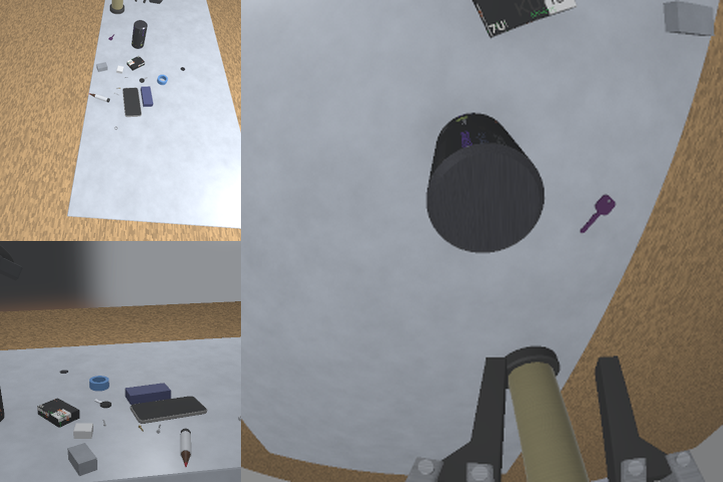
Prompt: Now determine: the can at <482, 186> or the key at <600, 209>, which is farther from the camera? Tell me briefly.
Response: The key.

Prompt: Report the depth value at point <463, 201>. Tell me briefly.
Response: Close to 17 cm.

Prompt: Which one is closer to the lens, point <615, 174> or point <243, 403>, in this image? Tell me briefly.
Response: That's point <615, 174>.

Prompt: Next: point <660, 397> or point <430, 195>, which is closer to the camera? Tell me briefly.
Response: Point <430, 195> is nearer the lens.

